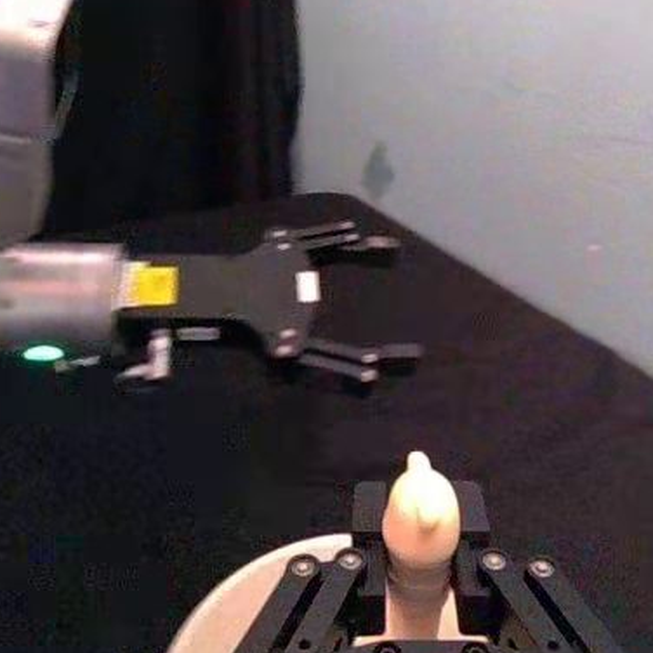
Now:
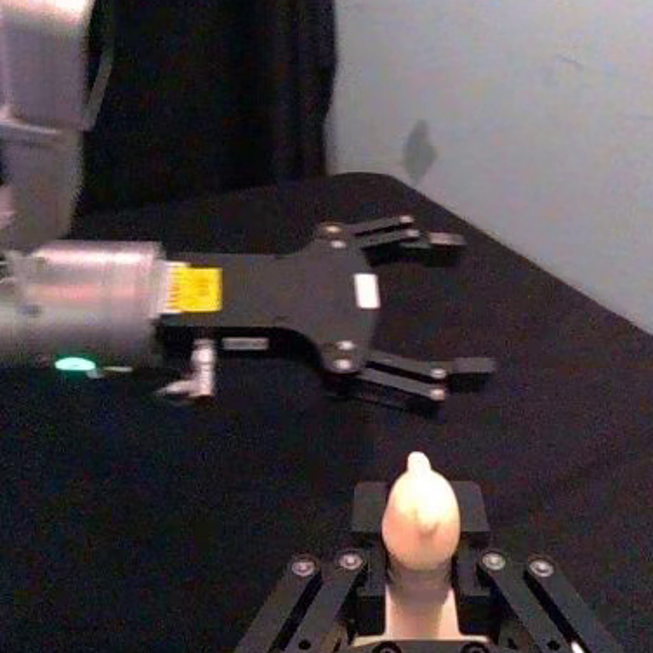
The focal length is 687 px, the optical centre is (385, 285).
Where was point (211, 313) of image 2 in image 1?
[167, 306]
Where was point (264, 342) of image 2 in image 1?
[215, 332]
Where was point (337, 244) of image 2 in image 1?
[284, 246]
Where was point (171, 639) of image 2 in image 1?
[130, 606]
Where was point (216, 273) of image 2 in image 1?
[172, 271]
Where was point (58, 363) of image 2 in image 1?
[28, 352]
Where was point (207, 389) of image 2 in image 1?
[161, 373]
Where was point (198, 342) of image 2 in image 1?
[155, 332]
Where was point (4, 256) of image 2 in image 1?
out of view
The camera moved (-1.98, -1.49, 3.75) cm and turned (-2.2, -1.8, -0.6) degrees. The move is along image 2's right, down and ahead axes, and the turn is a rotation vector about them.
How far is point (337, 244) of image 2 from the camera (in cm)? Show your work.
Same point in image 1: (284, 246)
Lens distortion: small
With the camera's turn undone = (284, 246) rotated by (2.2, 1.8, 0.6) degrees = (306, 219)
Shift in x = 306 - 337 = -31 px
Pixels from centre = 306 - 385 = -79 px
Depth = (focal length * move right - pixels from centre * move ahead) / shift = (687 * (-1.98) - (-79) * 3.75) / (-31) = (-1360.26 - (-296.25)) / (-31) = -1064.01 / (-31) = 34.3 cm
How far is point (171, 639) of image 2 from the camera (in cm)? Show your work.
Same point in image 1: (130, 606)
Lens distortion: small
With the camera's turn undone = (130, 606) rotated by (2.2, 1.8, 0.6) degrees = (155, 569)
Shift in y = 569 - 639 = -70 px
Pixels from centre = 569 - 285 = 284 px
Depth = (focal length * move down - pixels from centre * move ahead) / shift = (687 * (-1.49) - 284 * 3.75) / (-70) = (-1023.63 - 1065) / (-70) = -2088.63 / (-70) = 29.8 cm
